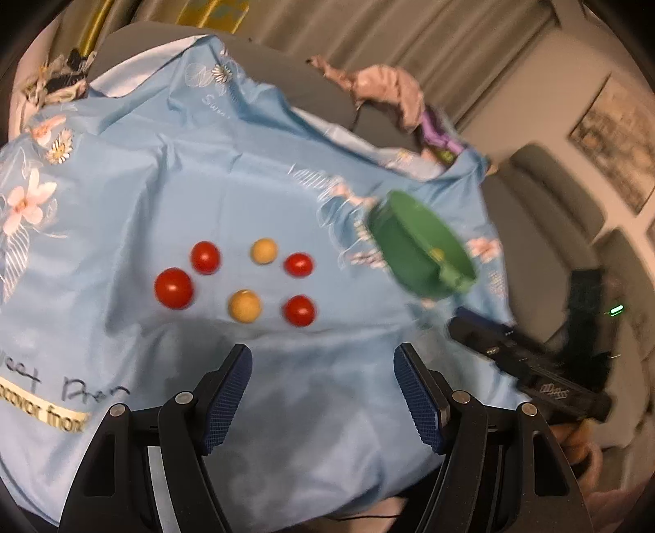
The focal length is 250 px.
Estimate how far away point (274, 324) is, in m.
0.211
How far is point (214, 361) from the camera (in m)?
0.137
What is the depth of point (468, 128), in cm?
119.5
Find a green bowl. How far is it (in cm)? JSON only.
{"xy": [426, 258], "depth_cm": 30.8}
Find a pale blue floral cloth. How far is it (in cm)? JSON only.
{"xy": [178, 152], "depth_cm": 26.0}
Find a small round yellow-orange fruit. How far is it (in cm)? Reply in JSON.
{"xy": [244, 306], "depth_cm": 18.5}
